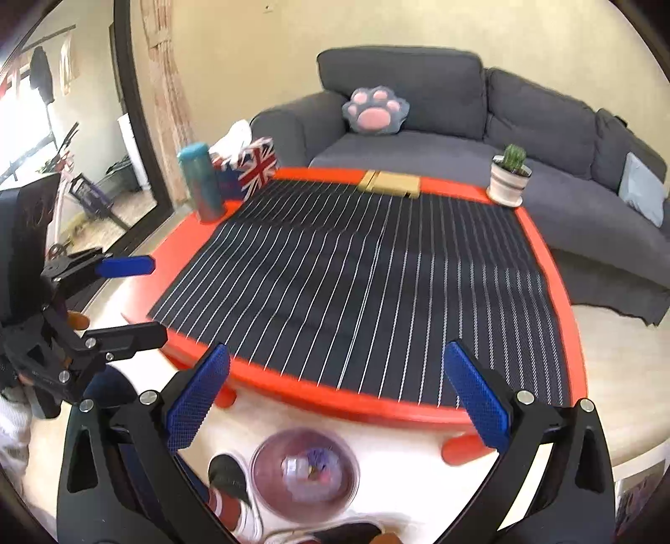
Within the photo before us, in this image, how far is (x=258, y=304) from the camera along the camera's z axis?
32.2cm

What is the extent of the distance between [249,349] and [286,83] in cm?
136.6

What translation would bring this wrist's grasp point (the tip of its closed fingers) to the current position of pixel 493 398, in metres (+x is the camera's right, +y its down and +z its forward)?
(0.050, 0.005, -0.064)

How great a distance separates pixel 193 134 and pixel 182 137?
7.4 centimetres

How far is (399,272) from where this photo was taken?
13.55 inches

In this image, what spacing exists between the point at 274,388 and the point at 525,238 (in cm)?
47.8

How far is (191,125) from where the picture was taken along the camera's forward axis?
3.765 feet

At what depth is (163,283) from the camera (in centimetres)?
36.0

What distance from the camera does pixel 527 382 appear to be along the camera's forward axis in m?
0.21

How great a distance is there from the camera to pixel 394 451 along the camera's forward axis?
53.7 centimetres

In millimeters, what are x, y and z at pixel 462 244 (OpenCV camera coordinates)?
(206, -43, 378)

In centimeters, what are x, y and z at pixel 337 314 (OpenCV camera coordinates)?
(0.3, 5.1, 30.0)

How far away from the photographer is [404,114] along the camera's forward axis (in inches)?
35.94

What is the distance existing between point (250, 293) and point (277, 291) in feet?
0.12

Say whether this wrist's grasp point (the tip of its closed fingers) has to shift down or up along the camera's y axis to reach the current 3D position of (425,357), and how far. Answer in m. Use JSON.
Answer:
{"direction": "down", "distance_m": 0.055}

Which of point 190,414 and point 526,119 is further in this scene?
point 526,119

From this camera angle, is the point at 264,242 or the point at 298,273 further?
the point at 264,242

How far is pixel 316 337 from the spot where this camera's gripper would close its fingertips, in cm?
15.6

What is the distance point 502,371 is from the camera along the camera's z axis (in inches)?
8.83

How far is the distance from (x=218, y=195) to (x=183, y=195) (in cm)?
122.2

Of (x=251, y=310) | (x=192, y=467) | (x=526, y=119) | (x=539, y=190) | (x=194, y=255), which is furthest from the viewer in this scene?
(x=526, y=119)

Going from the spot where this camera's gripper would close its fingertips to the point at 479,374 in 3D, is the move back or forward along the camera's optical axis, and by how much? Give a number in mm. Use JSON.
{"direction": "back", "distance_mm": 52}

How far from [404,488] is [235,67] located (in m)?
1.92

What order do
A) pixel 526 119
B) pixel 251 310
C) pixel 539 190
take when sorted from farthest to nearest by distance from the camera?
pixel 526 119 > pixel 539 190 > pixel 251 310

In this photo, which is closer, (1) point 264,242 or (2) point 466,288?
(2) point 466,288

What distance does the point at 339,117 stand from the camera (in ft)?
3.13

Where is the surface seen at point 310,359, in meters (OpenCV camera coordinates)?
(-0.026, 0.093, 0.260)
